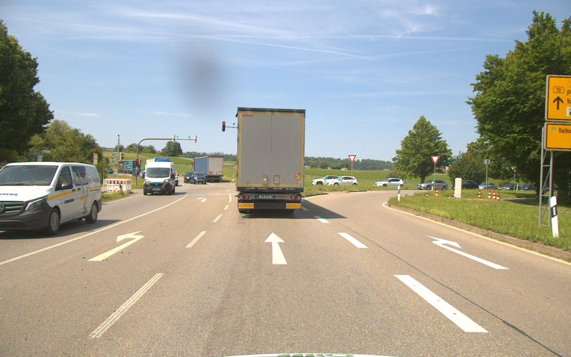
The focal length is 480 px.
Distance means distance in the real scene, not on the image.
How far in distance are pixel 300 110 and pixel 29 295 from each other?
1284 centimetres

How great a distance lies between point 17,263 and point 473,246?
957 cm

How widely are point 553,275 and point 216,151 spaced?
70.4m

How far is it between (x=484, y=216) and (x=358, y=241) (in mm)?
6847

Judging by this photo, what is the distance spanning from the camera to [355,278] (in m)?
7.52

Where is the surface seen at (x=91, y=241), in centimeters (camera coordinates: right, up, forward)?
(-459, -145, 1106)

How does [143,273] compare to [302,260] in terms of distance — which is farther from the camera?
[302,260]

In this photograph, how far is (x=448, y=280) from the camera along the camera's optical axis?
7487 mm

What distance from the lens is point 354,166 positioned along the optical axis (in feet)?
153

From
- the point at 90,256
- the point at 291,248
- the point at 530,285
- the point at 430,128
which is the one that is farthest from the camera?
the point at 430,128

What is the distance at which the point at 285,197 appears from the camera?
18013mm

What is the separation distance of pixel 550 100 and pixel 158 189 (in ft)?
93.8

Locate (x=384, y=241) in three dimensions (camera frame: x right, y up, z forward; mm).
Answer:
(2373, -1576, 12145)

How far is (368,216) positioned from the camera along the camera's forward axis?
65.2ft

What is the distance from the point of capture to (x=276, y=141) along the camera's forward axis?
1765 centimetres

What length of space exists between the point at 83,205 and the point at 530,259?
39.2 ft

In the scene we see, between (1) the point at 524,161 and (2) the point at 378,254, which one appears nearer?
(2) the point at 378,254

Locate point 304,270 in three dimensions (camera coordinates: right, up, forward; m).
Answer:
(0.24, -1.53, 8.11)

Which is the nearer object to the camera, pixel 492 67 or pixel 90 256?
pixel 90 256

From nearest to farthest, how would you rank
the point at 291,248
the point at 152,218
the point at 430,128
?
1. the point at 291,248
2. the point at 152,218
3. the point at 430,128

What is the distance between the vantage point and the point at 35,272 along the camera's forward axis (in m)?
7.51

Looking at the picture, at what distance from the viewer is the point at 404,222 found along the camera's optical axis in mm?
17058

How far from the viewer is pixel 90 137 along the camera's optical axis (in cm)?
7119
